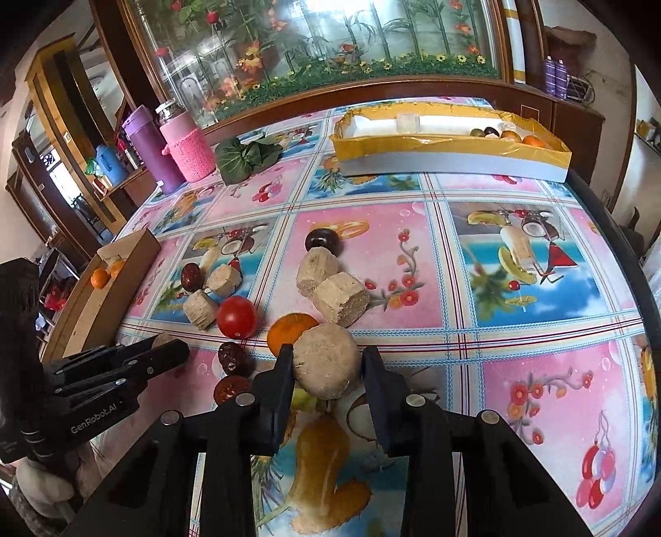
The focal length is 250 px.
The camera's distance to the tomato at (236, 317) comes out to 15.8 centimetres.
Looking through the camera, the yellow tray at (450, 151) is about 21.0 centimetres away.
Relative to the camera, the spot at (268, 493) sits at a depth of 10.3 centimetres.
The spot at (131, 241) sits 29.9 centimetres from the camera.
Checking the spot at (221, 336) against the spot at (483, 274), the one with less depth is the spot at (483, 274).
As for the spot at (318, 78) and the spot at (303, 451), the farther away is the spot at (318, 78).
